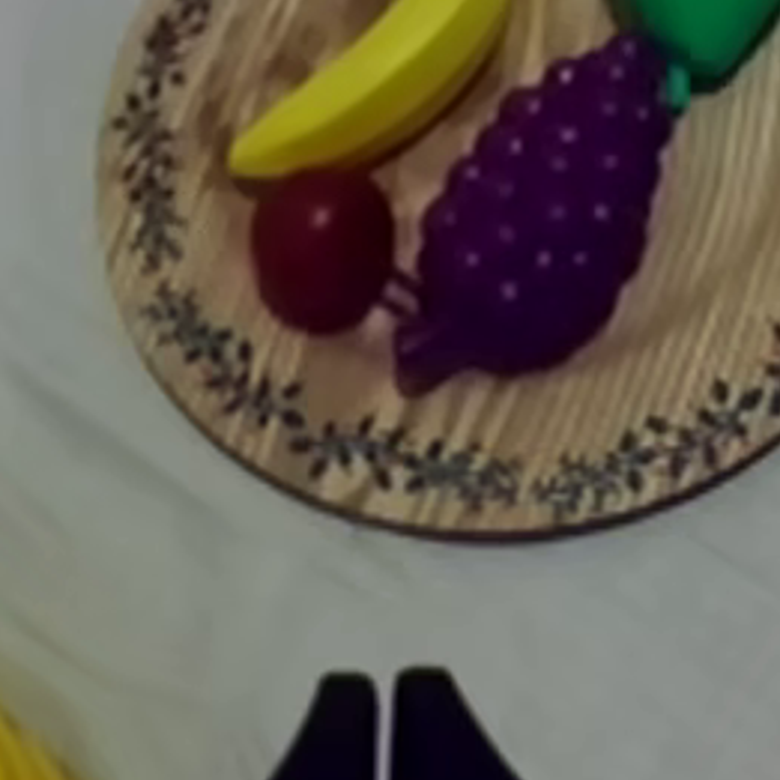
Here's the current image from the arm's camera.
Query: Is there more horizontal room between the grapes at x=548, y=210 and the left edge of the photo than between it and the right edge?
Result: yes
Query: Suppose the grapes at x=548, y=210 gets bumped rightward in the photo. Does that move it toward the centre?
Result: no
